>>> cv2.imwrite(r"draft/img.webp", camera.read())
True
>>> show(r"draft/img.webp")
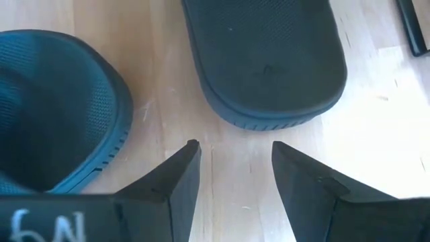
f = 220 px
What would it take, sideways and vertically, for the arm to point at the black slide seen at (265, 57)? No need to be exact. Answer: That's 2 centimetres right and 5 centimetres up.
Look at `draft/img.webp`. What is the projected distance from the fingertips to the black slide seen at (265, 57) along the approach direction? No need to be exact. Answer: It's 2 centimetres.
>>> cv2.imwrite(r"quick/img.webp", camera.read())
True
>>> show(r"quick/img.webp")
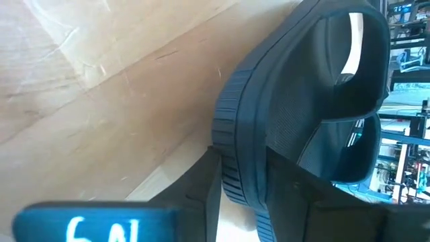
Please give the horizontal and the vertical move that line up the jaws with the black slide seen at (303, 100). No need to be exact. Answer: 7 centimetres right and 1 centimetre up, roughly.
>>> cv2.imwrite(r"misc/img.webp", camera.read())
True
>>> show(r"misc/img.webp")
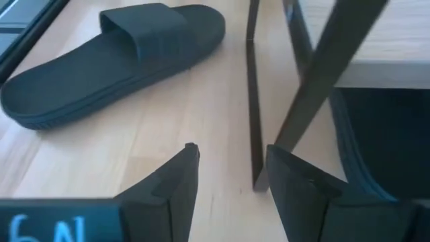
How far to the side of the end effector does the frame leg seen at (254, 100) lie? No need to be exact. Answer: Roughly 3 centimetres right for the frame leg seen at (254, 100).
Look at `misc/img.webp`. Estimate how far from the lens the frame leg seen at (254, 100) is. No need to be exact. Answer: Its depth is about 24 centimetres.
